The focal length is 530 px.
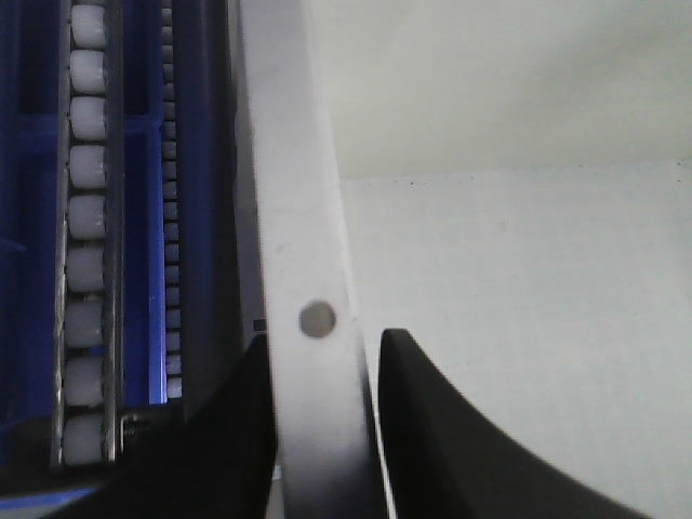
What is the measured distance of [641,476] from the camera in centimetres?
31.6

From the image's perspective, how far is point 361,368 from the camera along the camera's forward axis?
8.5 cm

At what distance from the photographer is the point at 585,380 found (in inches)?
12.92

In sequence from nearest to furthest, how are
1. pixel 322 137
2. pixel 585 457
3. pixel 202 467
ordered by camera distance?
pixel 202 467
pixel 322 137
pixel 585 457

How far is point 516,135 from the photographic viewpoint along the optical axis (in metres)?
0.305

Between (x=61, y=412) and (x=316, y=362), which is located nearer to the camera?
(x=316, y=362)

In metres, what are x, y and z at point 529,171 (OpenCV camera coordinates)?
(0.129, -0.043, 0.355)

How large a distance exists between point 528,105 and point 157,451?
0.259m

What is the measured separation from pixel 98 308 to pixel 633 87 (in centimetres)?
34.0

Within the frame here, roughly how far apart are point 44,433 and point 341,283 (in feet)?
0.971

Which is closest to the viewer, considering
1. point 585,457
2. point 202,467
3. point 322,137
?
point 202,467

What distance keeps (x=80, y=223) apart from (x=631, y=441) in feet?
1.216

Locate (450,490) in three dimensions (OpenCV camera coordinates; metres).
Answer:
(0.014, 0.031, 0.064)

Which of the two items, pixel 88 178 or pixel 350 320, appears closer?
pixel 350 320

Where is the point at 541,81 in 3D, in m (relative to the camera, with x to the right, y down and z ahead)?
(0.099, -0.074, 0.256)

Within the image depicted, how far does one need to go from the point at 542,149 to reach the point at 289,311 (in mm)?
282

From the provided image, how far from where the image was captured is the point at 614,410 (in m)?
0.326

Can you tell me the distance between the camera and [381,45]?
21.0cm

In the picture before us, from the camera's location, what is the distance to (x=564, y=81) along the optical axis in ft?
0.847

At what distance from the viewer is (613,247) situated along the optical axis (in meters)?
0.356

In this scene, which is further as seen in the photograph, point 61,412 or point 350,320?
point 61,412

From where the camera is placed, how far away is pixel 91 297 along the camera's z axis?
0.356 metres

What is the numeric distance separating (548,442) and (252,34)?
0.302 meters
